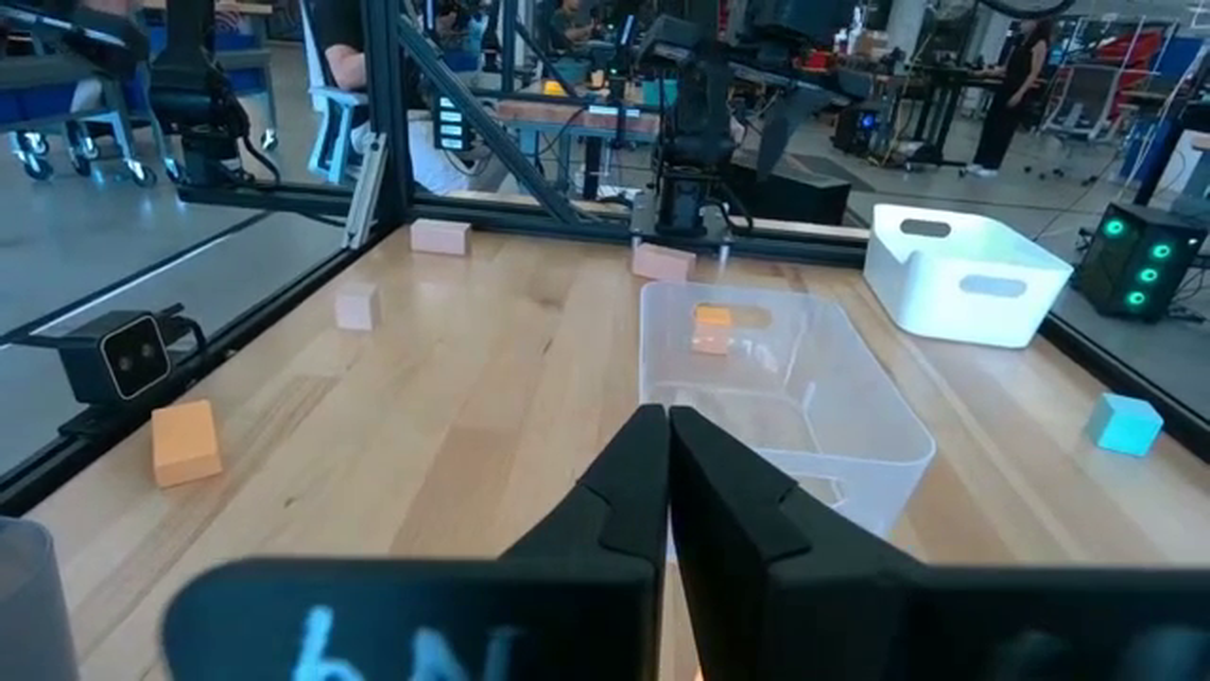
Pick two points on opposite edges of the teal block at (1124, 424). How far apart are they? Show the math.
True span ≈ 3.8 cm
Edge pixels: (1117, 450), (1132, 399)
Span in the image = √((1132 - 1117)² + (450 - 399)²) = 53 px
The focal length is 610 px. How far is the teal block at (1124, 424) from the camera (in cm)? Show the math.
Depth = focal length × true span / span in the image = 610 × 3.8 / 53 = 43.7 cm
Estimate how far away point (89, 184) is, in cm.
335.3
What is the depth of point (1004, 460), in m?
0.419
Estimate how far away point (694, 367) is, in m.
0.468
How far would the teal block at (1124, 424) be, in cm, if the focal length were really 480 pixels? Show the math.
Depth = focal length × true span / span in the image = 480 × 3.8 / 53 = 34.4 cm
